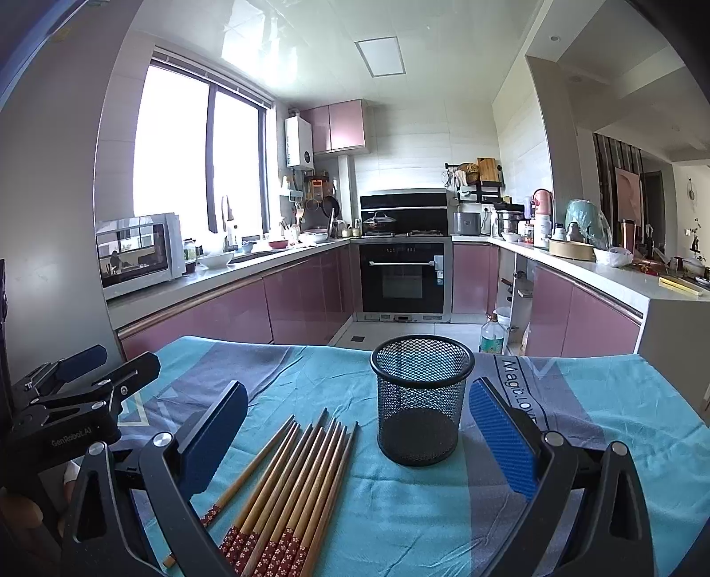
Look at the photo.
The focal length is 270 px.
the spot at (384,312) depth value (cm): 247
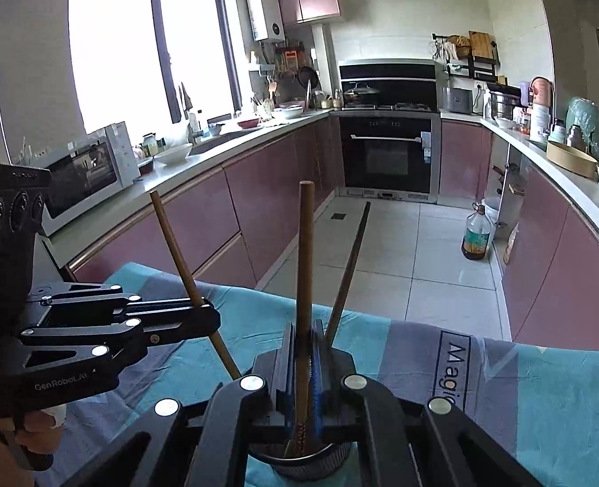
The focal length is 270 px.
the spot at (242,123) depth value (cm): 160
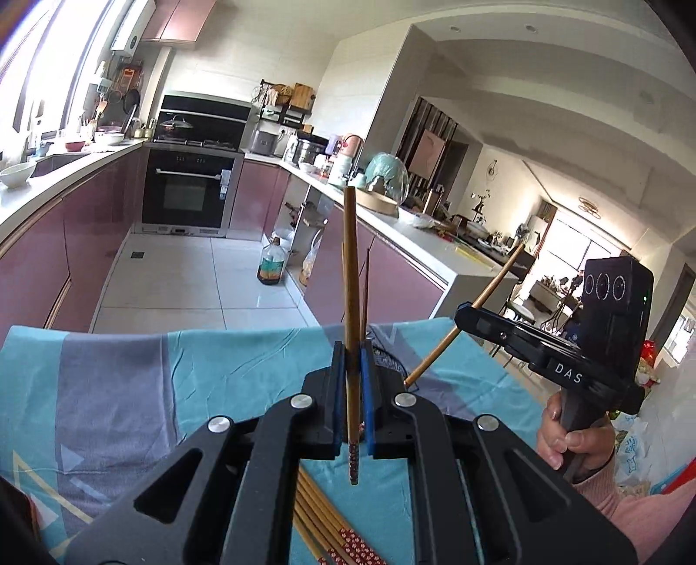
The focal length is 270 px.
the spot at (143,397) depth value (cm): 21
